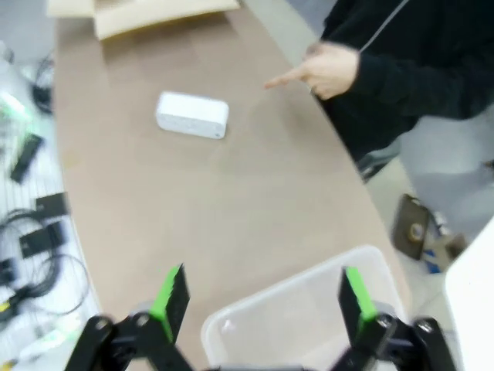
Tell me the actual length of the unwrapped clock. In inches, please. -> It's about 5.4 in long.
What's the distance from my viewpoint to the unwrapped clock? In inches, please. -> Estimated at 19.7 in.
